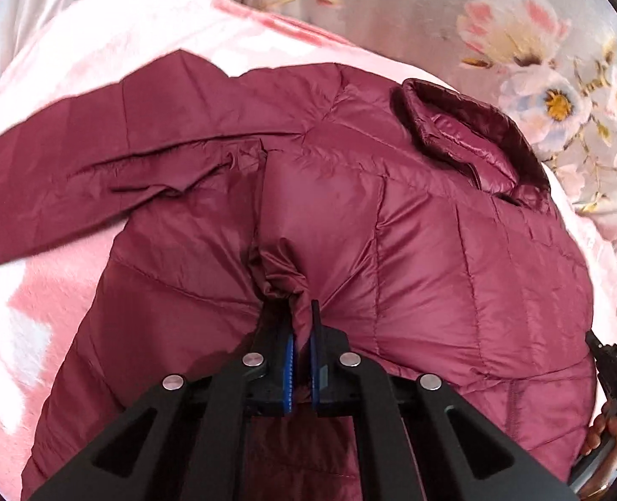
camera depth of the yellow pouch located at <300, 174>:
Yellow pouch not visible.
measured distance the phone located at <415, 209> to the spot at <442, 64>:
Not in view.
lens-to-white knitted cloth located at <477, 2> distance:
Not in view.
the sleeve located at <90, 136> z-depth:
12.9 centimetres.
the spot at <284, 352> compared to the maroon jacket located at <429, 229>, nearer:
The spot at <284, 352>.
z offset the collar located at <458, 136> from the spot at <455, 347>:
14.0 centimetres.
